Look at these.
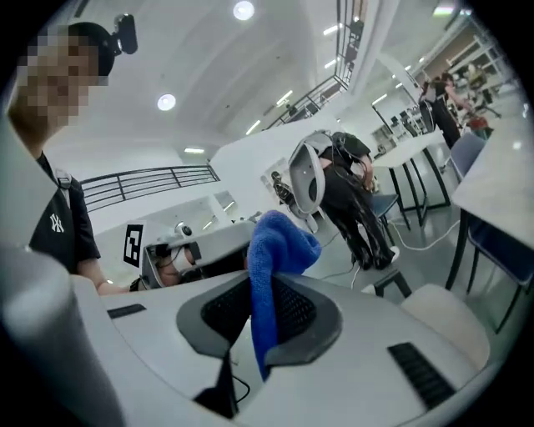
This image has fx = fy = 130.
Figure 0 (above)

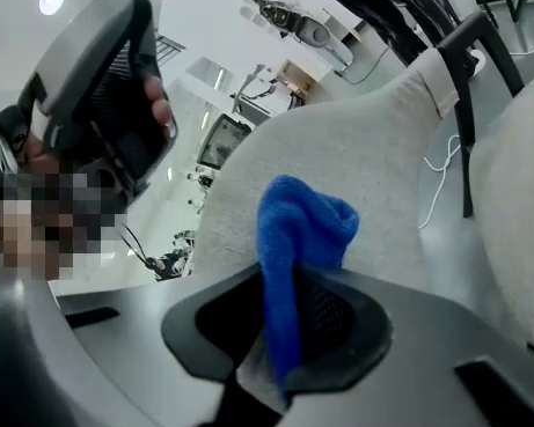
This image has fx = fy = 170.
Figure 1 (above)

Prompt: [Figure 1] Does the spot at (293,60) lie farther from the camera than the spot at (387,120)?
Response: yes

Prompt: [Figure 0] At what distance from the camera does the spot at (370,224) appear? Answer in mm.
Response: Approximately 764mm.

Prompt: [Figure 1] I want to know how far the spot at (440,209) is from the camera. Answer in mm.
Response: It's roughly 535mm from the lens.

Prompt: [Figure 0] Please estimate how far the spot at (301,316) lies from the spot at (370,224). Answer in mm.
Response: About 1022mm, straight-line.

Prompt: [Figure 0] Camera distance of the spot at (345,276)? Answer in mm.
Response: 1197mm.

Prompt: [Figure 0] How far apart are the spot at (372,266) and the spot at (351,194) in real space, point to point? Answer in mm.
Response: ~882mm

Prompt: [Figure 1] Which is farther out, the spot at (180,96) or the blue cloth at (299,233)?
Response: That's the spot at (180,96).

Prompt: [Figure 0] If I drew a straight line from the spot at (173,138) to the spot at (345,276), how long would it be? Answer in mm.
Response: Around 6075mm, point to point.

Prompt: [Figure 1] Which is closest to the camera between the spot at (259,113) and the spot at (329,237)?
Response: Going with the spot at (329,237).

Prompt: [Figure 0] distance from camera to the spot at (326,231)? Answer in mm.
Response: Estimated at 2427mm.

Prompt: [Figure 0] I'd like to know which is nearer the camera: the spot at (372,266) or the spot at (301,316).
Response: the spot at (301,316)

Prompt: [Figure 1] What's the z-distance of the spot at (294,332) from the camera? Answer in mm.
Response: Its depth is about 101mm.

